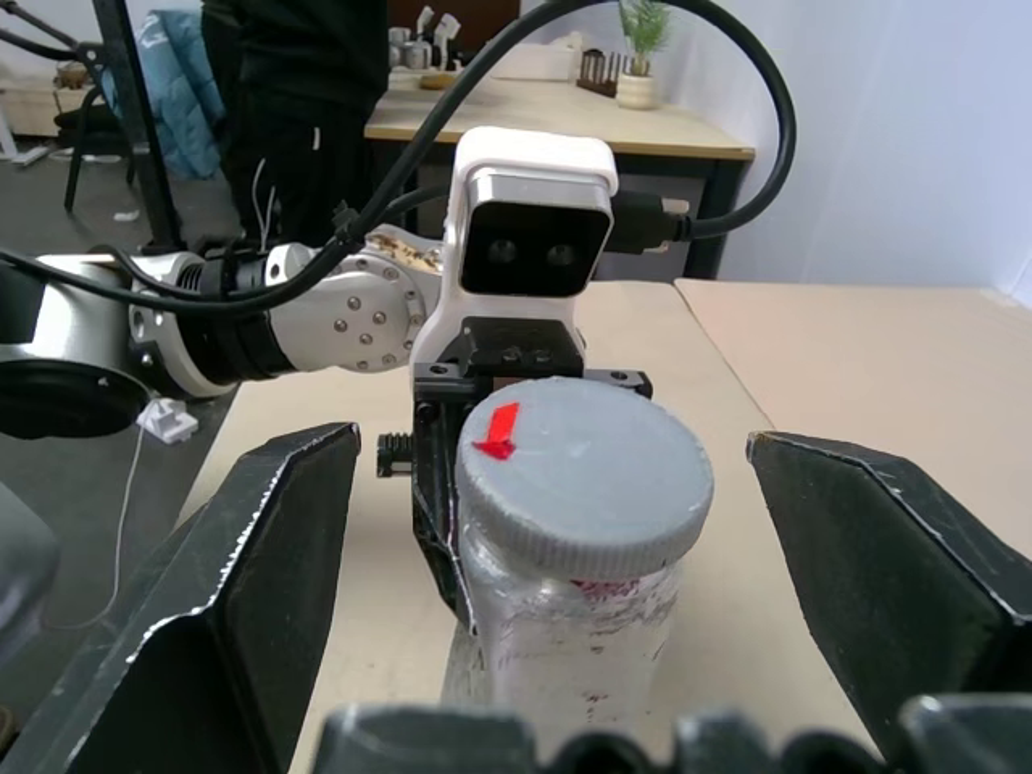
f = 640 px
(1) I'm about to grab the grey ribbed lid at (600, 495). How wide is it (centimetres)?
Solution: 4.2 cm.
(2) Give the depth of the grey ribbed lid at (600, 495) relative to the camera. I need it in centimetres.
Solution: 10.1 cm.
